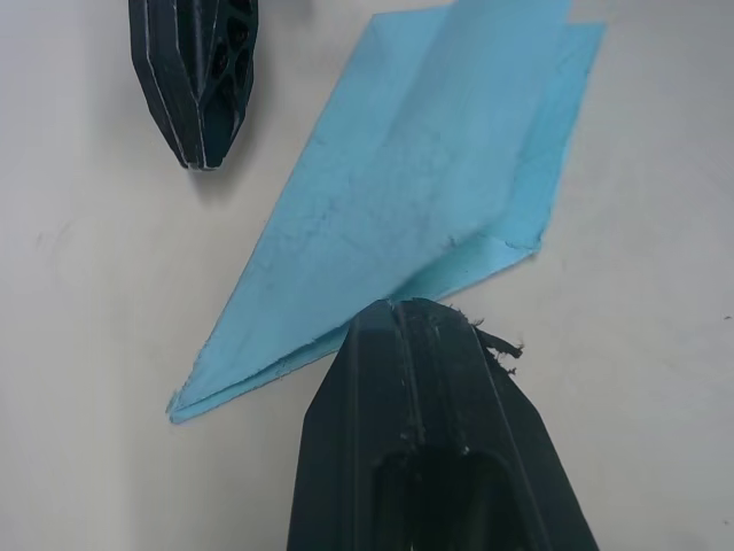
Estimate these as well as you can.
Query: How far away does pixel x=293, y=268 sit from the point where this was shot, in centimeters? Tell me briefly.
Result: From the lens, pixel x=293, y=268 is about 12.2 cm away.
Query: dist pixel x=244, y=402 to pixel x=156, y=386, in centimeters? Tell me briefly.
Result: Pixel x=244, y=402 and pixel x=156, y=386 sit about 2.6 cm from each other.
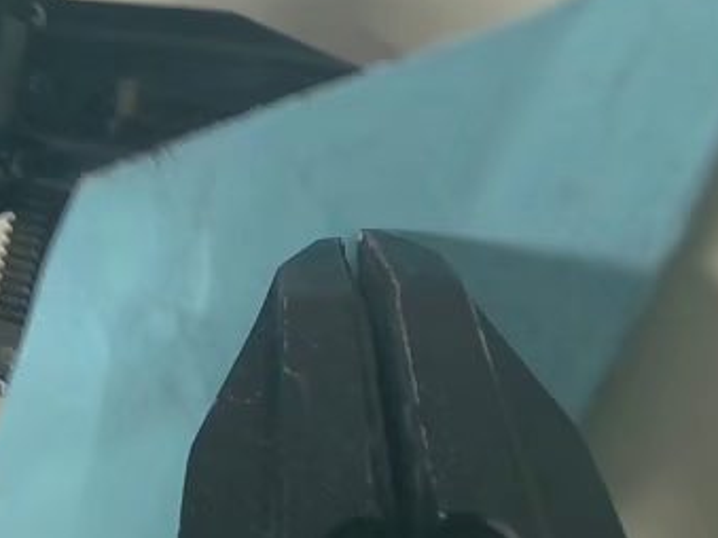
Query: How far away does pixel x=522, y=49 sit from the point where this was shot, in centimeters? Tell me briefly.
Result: From the lens, pixel x=522, y=49 is about 10.5 cm away.
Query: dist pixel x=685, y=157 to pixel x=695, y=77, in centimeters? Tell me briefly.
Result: Pixel x=685, y=157 and pixel x=695, y=77 sit about 1.0 cm from each other.
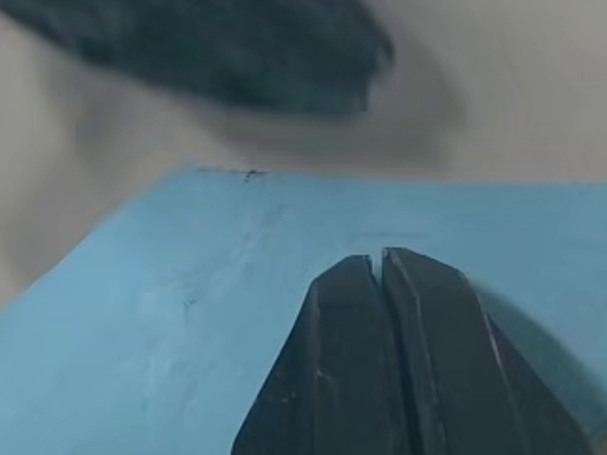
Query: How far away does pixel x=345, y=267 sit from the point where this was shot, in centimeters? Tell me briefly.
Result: From the lens, pixel x=345, y=267 is about 8.5 cm away.
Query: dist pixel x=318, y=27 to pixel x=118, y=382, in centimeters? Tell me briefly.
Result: Pixel x=318, y=27 and pixel x=118, y=382 sit about 6.3 cm from each other.
